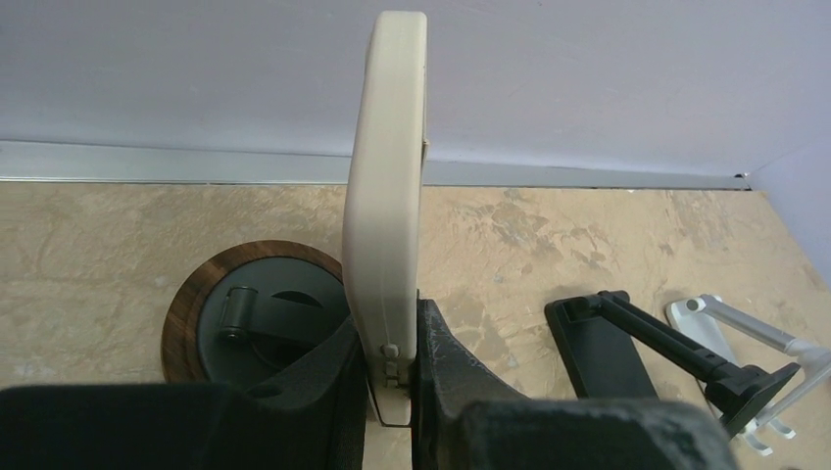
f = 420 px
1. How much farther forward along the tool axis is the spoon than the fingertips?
There isn't a spoon in this view.
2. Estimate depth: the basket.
I can't spot any basket.
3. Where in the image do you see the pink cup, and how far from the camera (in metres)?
No pink cup in view, so I can't say.
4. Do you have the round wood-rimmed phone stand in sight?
Yep.
